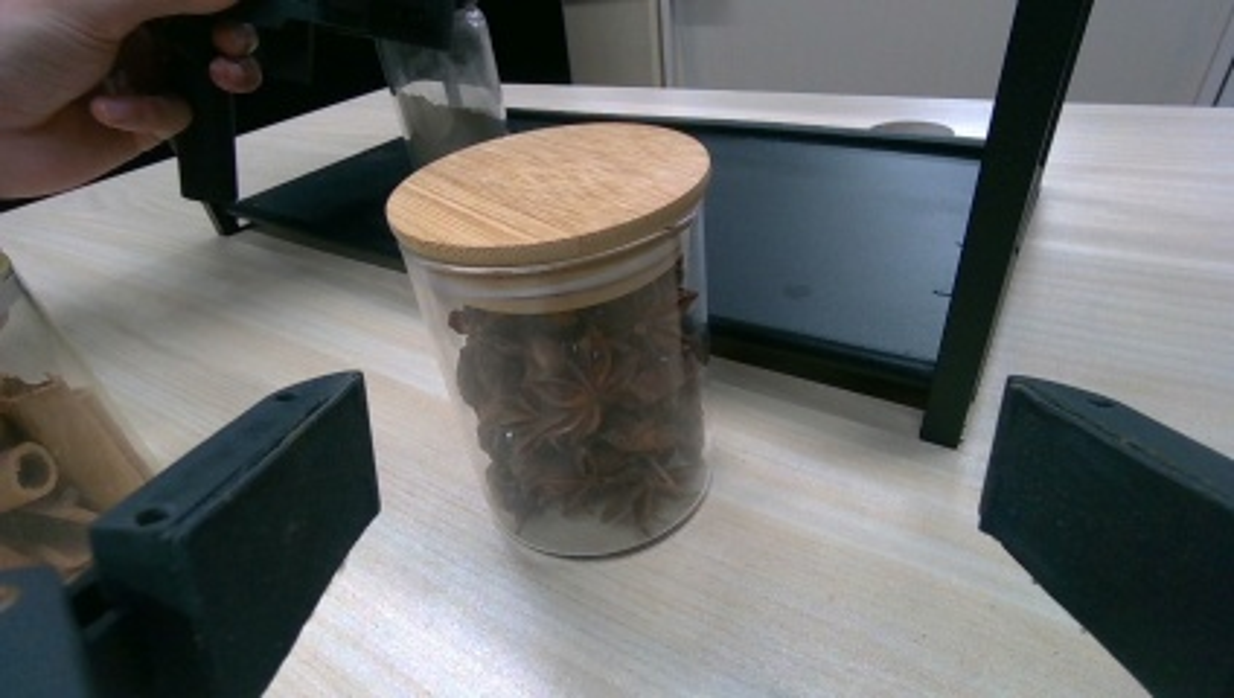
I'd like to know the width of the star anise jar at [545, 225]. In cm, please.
Approximately 6.0 centimeters.

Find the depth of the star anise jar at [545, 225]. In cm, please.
Approximately 11.4 centimeters.

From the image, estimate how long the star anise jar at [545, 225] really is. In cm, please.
Approximately 10.4 centimeters.

